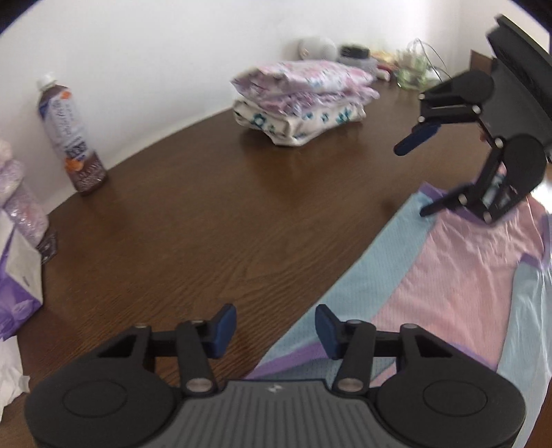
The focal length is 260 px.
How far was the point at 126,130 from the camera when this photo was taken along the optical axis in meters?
0.360

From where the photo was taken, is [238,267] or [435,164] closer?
[238,267]

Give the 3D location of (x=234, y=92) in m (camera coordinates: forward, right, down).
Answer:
(0.455, -0.084, -0.323)

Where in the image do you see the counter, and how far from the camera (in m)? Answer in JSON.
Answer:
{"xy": [214, 214], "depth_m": 0.258}

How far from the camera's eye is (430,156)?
0.305 meters

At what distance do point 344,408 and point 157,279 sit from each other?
205 mm

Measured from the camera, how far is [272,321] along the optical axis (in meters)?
0.182

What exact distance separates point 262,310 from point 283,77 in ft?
0.815

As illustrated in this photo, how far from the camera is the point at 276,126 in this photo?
306 mm

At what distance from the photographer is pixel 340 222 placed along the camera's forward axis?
236mm

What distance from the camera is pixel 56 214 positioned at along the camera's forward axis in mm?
307

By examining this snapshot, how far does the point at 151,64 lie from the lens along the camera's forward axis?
12.35 inches

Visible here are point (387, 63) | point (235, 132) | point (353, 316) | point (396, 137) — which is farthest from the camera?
point (387, 63)

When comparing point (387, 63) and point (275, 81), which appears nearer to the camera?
point (275, 81)

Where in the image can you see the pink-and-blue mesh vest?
[459, 275]

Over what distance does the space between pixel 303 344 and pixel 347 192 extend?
17.2cm

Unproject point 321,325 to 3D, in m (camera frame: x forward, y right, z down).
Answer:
(0.125, 0.023, 0.039)

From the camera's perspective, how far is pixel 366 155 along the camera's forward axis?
307 millimetres

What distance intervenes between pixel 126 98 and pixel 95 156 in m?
0.115
